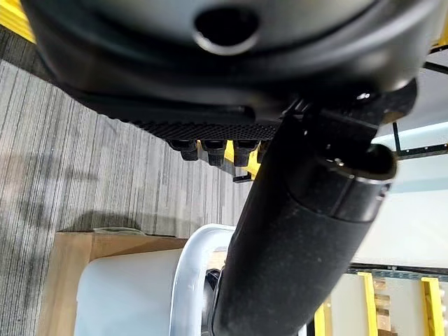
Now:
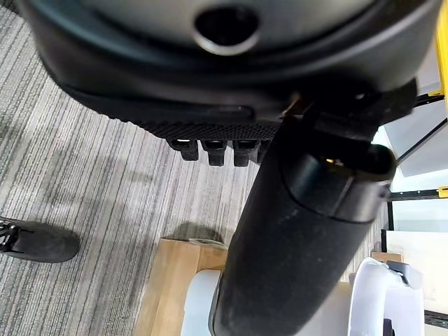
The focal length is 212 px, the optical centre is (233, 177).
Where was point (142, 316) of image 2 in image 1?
[42, 315]
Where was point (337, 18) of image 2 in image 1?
on the gripper
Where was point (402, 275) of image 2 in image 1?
hidden
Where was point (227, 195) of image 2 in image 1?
[140, 179]
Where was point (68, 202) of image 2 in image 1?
out of view
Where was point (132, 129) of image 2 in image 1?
[0, 111]
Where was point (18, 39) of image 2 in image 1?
out of view
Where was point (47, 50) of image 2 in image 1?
on the gripper
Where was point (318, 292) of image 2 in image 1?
on the gripper
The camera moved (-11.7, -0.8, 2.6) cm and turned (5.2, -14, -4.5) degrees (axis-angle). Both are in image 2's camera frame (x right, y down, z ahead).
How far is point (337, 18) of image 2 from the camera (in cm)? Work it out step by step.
In image 1: it moves with the camera, so can't triangulate
Estimated depth ≈ 4.0 cm
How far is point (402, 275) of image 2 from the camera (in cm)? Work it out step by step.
In image 1: hidden, so can't triangulate
Estimated depth ≈ 26.3 cm
